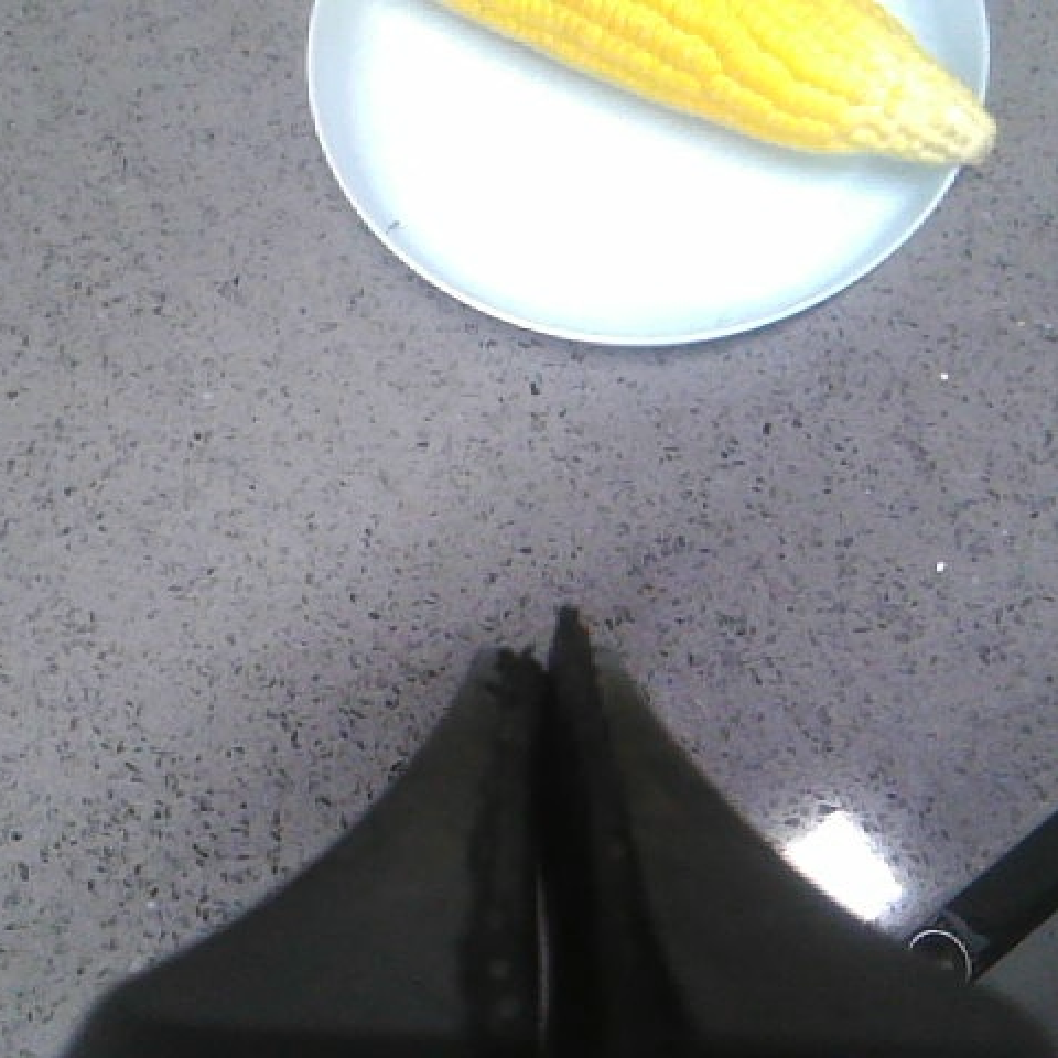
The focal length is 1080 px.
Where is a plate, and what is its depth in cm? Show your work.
Position in the image: (580, 210)
Endpoints: (314, 111), (849, 283)
Size in pixels = √((849 - 314)² + (283 - 111)²) = 562 px
Physical size ≈ 15.0 cm
Distance = focal length × physical size / size in pixels = 1080 × 15.0 / 562 = 28.8 cm
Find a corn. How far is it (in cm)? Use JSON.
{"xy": [810, 76], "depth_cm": 26.4}
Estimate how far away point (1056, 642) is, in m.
0.260
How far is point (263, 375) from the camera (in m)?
0.294
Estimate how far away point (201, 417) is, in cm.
29.1
